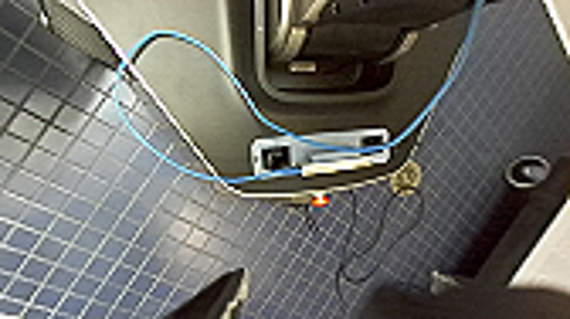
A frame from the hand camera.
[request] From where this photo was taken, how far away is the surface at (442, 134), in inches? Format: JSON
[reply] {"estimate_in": 39.8}
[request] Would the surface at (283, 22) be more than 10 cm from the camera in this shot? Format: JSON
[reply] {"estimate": true}
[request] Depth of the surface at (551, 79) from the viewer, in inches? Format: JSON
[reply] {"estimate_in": 45.5}
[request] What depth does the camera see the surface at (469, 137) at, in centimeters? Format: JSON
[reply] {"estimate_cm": 106.2}
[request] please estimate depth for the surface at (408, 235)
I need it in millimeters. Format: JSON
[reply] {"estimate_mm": 1067}
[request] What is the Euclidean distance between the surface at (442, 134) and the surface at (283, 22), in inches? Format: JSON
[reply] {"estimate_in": 34.7}
